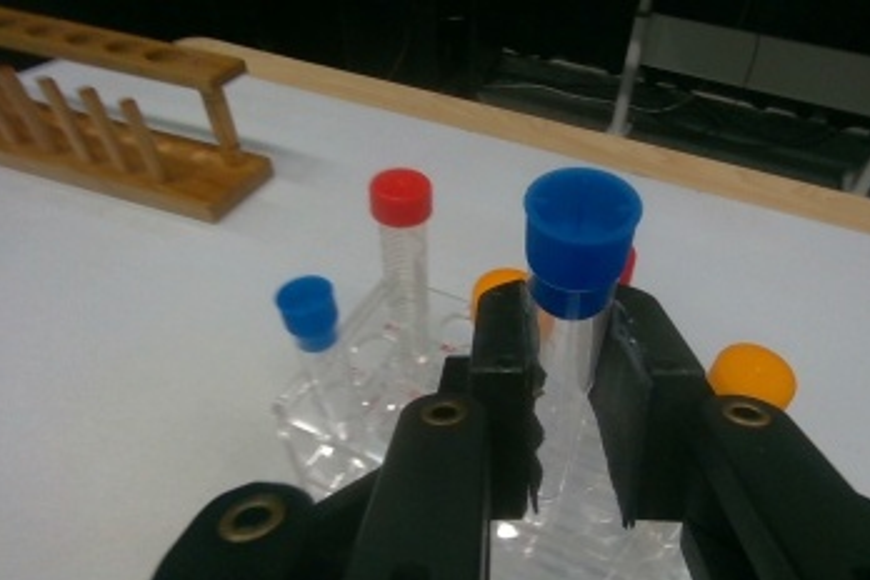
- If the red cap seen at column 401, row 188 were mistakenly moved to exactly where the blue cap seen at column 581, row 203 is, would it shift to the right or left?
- right
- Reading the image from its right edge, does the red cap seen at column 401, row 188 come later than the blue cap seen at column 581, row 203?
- yes
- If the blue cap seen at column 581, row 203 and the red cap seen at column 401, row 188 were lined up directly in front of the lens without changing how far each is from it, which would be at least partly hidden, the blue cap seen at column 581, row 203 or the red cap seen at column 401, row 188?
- the red cap
